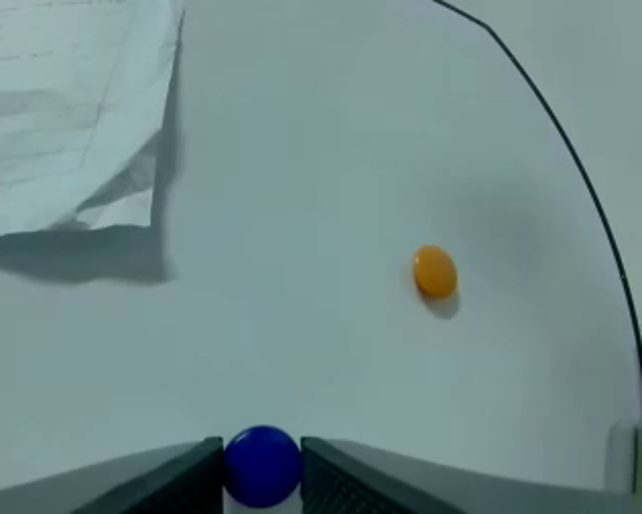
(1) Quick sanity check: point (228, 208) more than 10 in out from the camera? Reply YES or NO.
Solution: NO
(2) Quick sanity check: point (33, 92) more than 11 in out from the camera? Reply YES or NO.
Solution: NO
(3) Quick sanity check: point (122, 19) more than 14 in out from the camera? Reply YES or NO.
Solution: NO
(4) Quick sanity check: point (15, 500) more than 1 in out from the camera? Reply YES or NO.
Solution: YES
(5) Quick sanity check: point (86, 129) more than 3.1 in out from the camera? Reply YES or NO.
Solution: YES
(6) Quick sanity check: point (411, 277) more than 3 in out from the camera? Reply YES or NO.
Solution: YES
